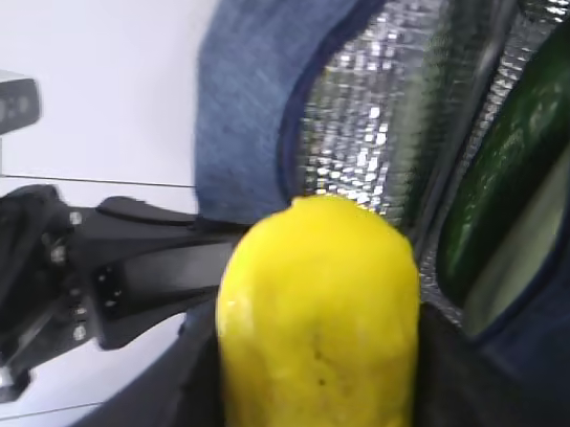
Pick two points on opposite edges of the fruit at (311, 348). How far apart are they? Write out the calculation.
Actual size ≈ 4.0 cm
Endpoints: (219, 348), (418, 348)
Size in pixels = 418 − 219 = 199 px
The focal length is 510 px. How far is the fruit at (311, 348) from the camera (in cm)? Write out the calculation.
Depth = focal length × actual size ÷ size in pixels = 510 × 4.0 ÷ 199 = 10.3 cm
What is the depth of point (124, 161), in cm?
57.2
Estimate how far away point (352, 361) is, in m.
0.095
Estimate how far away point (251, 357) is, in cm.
9.6
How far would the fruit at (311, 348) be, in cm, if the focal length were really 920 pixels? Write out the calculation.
Depth = focal length × actual size ÷ size in pixels = 920 × 4.0 ÷ 199 = 18.5 cm
